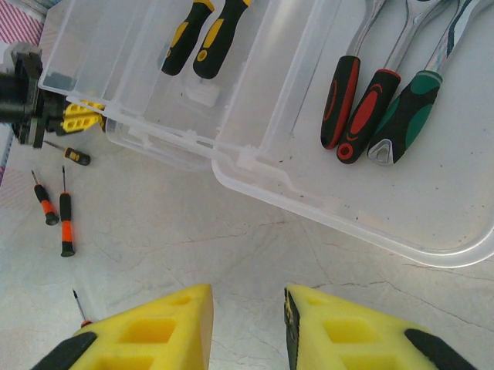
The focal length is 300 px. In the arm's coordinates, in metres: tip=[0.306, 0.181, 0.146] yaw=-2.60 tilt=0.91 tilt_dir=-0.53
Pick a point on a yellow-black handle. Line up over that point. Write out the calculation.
Yellow-black handle: pixel (218, 42)
Where the gripper would land: (354, 289)
Offset right in the picture ≈ -0.045 m
Offset up in the picture ≈ 0.154 m
Picture right, in the arm's axes = (cos(yaw), sin(yaw)) = (cos(-2.60), sin(-2.60)) = (-0.857, -0.516)
Picture up, in the arm's axes = (-sin(yaw), cos(yaw)) = (0.516, -0.857)
Move = offset right × picture right + offset up × picture up = -0.045 × (-0.857, -0.516) + 0.154 × (0.516, -0.857) = (0.118, -0.109) m
New position = tip + move = (0.306, 0.181) + (0.118, -0.109) = (0.424, 0.072) m
Distance to move = √(0.118² + (-0.109)²) = 0.161 m
Lined up already (within 0.02 m)? 0.161 ≥ 0.02, so no
